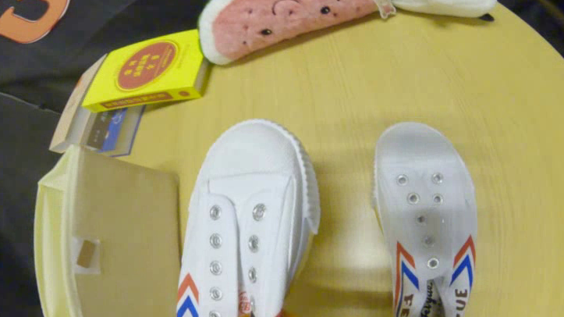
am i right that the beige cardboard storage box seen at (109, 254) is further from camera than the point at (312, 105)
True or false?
False

